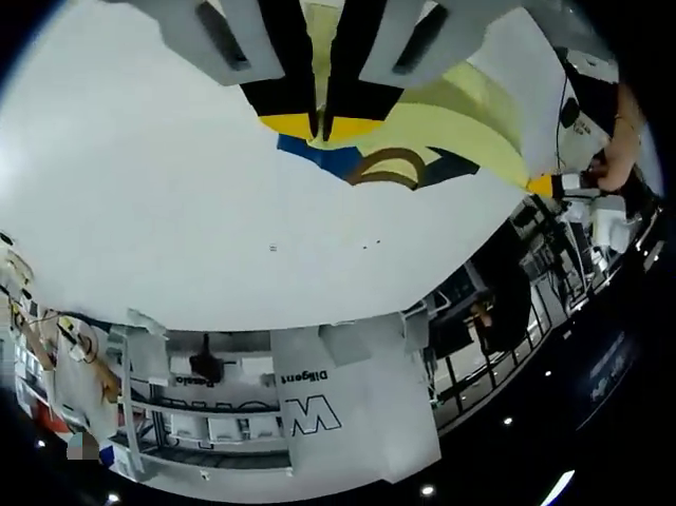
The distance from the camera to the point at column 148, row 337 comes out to 51.8 in.
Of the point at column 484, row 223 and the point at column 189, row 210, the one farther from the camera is the point at column 484, row 223.
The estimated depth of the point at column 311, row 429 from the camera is 70.2 in.
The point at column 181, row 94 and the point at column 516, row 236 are 115.5 in apart.
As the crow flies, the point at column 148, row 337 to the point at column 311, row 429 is 74.4 in.
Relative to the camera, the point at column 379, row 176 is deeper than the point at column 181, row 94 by 6.5 in.
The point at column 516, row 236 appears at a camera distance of 74.0 in.
